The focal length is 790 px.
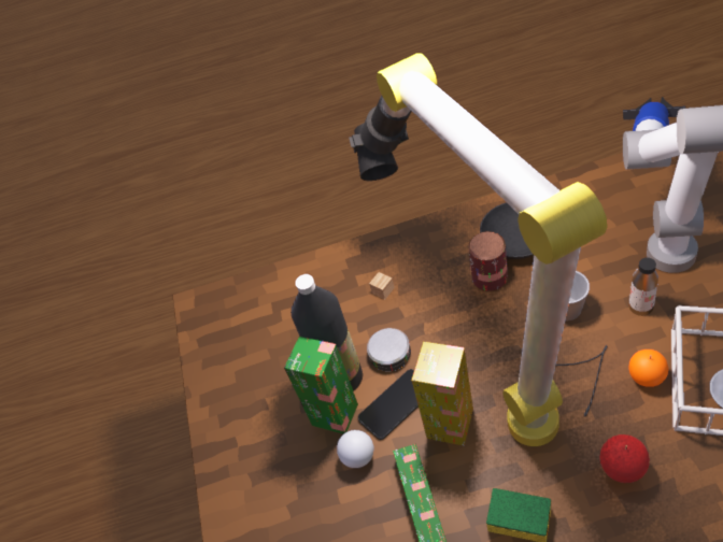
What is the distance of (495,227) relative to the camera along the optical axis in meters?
1.734

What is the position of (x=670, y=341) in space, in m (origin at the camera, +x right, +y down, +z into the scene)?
(0.585, 0.133, 1.494)

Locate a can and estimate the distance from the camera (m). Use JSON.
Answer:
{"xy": [487, 260], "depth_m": 1.563}

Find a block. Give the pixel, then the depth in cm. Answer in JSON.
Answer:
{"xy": [382, 285], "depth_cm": 166.0}

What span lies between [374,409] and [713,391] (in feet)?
2.002

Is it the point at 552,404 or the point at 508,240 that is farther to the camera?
the point at 508,240

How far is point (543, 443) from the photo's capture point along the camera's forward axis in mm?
1404

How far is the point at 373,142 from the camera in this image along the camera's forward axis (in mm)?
1439

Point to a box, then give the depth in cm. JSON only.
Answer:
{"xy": [443, 393], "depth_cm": 130.3}

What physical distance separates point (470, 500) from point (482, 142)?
2.140 ft

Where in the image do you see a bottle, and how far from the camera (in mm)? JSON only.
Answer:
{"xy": [325, 324], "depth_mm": 1373}

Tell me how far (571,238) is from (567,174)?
0.961 metres

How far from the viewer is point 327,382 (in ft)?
4.478

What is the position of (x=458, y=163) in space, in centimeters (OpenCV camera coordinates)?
(34.7, -38.2, 282.2)

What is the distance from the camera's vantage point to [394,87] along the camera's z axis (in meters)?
1.267

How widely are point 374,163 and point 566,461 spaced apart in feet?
2.100

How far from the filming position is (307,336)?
139.6cm

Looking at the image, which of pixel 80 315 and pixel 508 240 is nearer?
pixel 508 240

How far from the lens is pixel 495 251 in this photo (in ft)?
5.137

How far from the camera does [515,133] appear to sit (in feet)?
9.401
